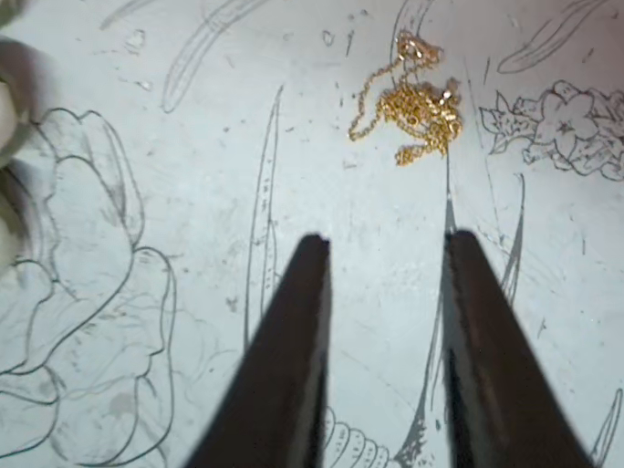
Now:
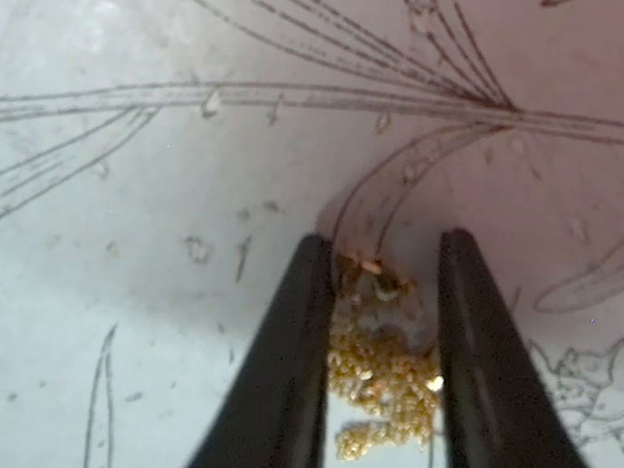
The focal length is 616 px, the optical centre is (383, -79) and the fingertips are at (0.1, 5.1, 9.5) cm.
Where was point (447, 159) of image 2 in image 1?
out of view
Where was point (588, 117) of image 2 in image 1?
out of view
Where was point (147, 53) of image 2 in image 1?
out of view
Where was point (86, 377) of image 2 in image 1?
[266, 116]
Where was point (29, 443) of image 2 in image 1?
[232, 161]
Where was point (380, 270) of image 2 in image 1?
[418, 48]
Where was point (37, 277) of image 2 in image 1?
[248, 55]
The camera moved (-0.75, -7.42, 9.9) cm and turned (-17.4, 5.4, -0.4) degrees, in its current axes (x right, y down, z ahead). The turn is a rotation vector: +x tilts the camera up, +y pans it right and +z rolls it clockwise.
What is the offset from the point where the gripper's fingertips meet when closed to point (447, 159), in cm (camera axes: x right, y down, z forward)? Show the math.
In image 1: out of view, so can't triangulate
Estimated depth ≈ 9.4 cm
Right of the camera ≈ 1.0 cm
Down from the camera ≈ 3.4 cm
Offset = (right, down, depth) − fingertips = (1.0, 3.4, 9.4) − (0.1, 5.1, 9.5) = (0.9, -1.7, -0.1) cm
Would the fingertips close on that exact spot? maybe
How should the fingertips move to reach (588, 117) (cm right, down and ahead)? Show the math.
In image 1: out of view, so can't triangulate
Estimated depth ≈ 9.2 cm
Right of the camera ≈ 3.1 cm
Down from the camera ≈ 2.7 cm
Offset = (right, down, depth) − fingertips = (3.1, 2.7, 9.2) − (0.1, 5.1, 9.5) = (3.0, -2.4, -0.3) cm
Would the fingertips close on that exact spot? no
